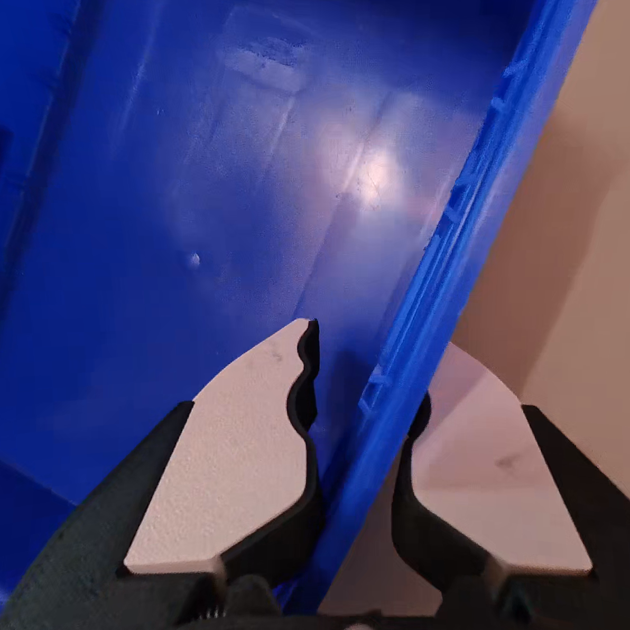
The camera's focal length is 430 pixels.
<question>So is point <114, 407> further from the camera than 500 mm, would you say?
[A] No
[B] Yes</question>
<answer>[A] No</answer>
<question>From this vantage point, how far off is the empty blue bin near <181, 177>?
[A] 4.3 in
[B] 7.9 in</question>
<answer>[B] 7.9 in</answer>
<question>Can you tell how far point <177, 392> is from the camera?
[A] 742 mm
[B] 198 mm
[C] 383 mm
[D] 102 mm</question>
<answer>[B] 198 mm</answer>
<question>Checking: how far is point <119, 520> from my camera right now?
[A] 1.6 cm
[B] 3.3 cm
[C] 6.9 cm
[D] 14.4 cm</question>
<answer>[C] 6.9 cm</answer>
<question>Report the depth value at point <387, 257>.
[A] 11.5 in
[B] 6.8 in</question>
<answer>[B] 6.8 in</answer>
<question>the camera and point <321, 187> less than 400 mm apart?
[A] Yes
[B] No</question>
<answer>[A] Yes</answer>
